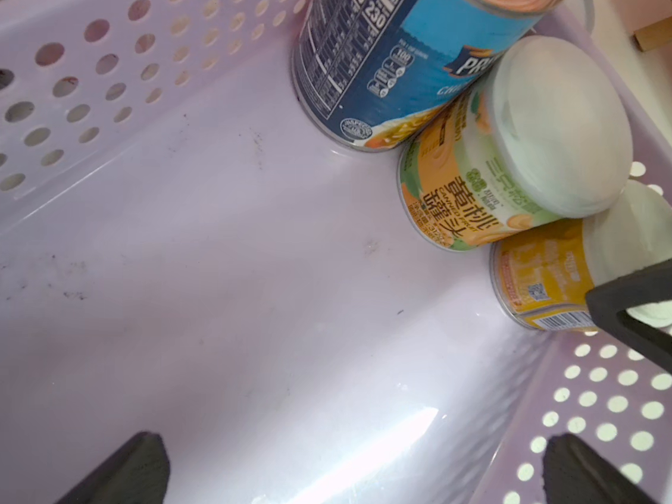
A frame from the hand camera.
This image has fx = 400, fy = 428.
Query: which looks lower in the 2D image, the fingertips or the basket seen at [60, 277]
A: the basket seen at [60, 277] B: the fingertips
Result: B
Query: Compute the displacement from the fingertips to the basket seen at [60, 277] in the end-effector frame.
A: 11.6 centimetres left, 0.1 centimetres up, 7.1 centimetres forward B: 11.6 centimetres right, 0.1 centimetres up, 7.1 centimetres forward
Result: A
